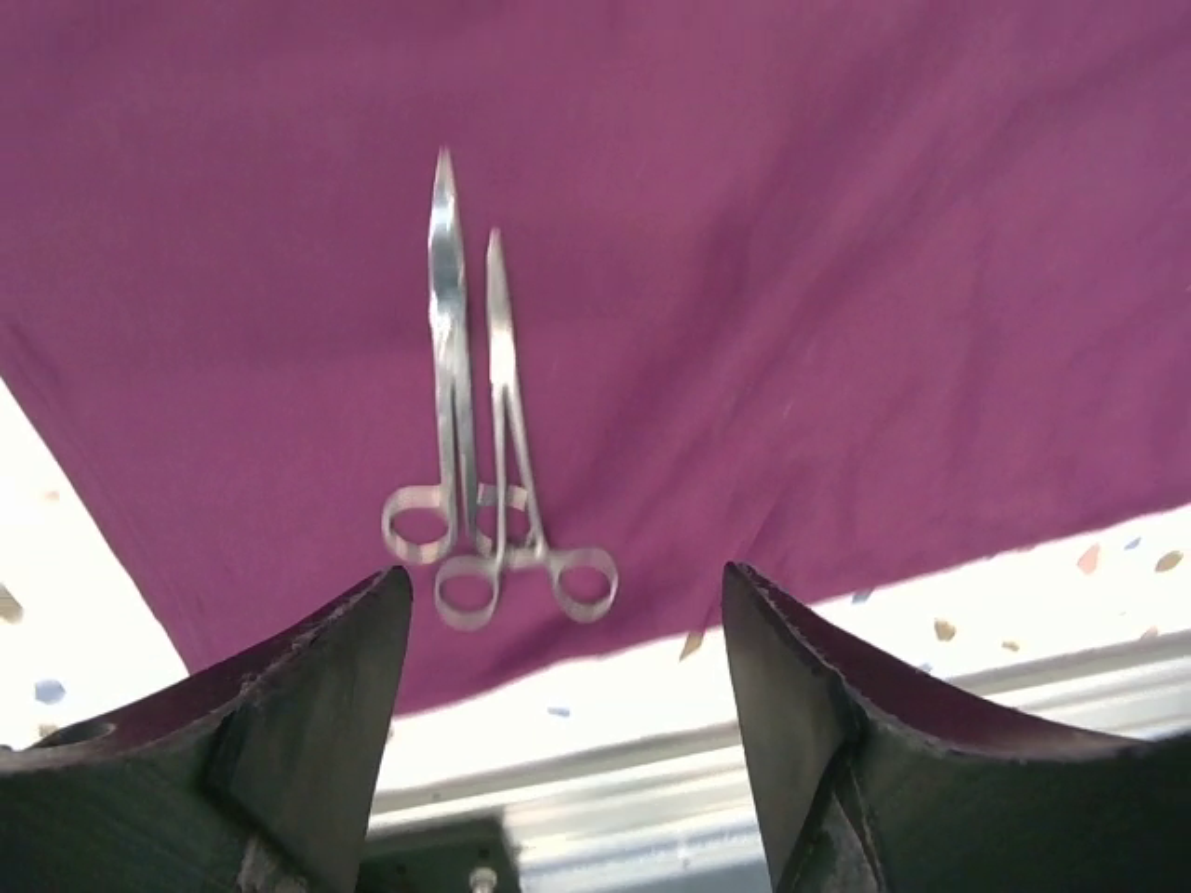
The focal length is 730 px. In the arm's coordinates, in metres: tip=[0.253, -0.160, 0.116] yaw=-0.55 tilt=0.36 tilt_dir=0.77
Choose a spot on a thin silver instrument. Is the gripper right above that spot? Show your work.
Thin silver instrument: pixel (510, 557)
Going straight down, the gripper lands at: (549, 378)
Offset right in the picture: about -0.016 m
Offset up in the picture: about -0.071 m
Picture right, in the arm's axes = (cos(yaw), sin(yaw)) = (cos(-0.55), sin(-0.55)) = (0.853, -0.523)
Picture up, in the arm's axes = (-sin(yaw), cos(yaw)) = (0.523, 0.853)
Move = offset right * picture right + offset up * picture up = -0.016 * (0.853, -0.523) + (-0.071) * (0.523, 0.853) = (-0.051, -0.052) m
Goal = tip + move = (0.253, -0.160) + (-0.051, -0.052) = (0.202, -0.212) m
Length of the move = sqrt((-0.051)^2 + (-0.052)^2) = 0.073 m
Lined up (within 0.02 m)? 0.073 >= 0.02, so no
